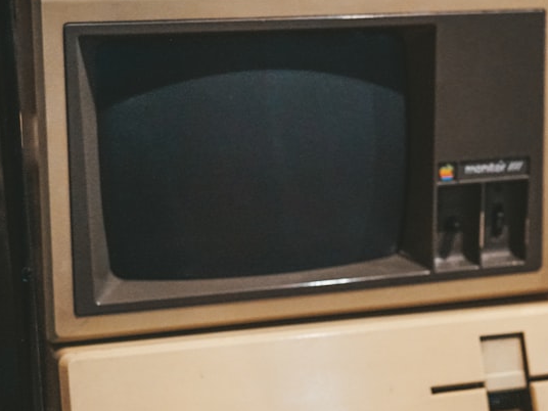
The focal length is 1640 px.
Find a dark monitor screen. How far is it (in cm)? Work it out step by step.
Location: (250, 151)
Endpoints: (100, 164), (407, 139)
Apparent size = sqrt((407 - 100)^2 + (164 - 139)^2) = 308 px
Real size ≈ 25.0 cm
Distance = focal length * real size / apparent size = 1640 * 25.0 / 308 = 133.1 cm
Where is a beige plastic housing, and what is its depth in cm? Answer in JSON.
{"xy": [322, 394], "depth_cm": 133.4}
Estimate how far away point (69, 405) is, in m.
1.279
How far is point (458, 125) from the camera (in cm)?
135.9
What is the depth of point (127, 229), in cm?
131.4
